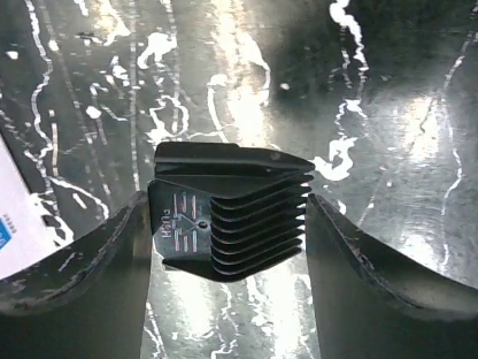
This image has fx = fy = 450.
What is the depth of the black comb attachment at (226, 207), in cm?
13.9
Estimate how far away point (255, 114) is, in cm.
19.4
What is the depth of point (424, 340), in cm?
5.0
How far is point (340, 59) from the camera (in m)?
0.171
